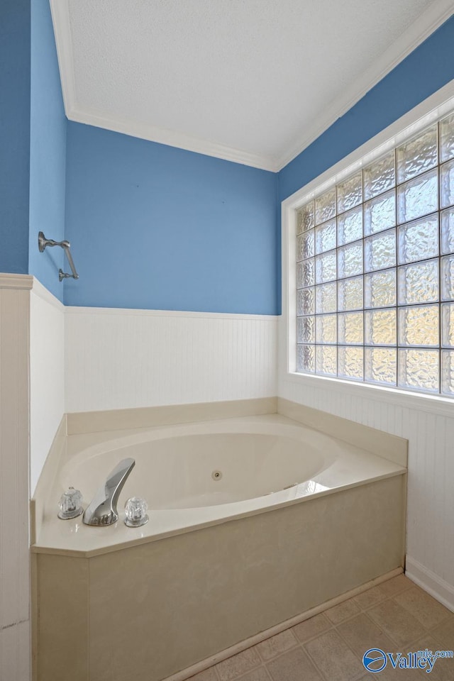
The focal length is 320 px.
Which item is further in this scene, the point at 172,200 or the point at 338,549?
the point at 172,200

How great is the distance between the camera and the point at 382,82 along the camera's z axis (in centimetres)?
155

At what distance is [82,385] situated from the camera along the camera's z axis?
1886mm

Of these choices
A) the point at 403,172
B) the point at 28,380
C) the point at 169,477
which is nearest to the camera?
the point at 28,380

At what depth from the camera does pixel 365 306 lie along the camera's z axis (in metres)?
1.73

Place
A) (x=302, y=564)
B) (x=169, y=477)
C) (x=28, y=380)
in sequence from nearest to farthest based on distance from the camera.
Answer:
(x=28, y=380) → (x=302, y=564) → (x=169, y=477)

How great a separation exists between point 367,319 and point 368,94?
3.79 feet

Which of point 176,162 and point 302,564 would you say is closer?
point 302,564

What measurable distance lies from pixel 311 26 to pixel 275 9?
0.59ft

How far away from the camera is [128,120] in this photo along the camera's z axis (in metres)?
1.94

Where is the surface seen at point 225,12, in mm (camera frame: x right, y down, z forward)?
(-4, -1359, 1308)

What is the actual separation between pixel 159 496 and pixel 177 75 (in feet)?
7.52

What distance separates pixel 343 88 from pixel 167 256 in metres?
1.36

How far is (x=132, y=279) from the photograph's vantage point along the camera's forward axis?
2.00 meters

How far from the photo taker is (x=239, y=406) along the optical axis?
2.30 meters

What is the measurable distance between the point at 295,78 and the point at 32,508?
2188mm

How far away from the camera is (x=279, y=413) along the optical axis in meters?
2.40

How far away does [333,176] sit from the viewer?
1.88 meters

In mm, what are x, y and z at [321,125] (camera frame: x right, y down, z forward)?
(576, -1308, 1919)

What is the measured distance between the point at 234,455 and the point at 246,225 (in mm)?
1640

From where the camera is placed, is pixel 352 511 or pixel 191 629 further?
pixel 352 511

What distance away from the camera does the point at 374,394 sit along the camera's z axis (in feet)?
5.24

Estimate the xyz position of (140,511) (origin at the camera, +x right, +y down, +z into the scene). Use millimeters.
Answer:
(-288, 569, 1048)
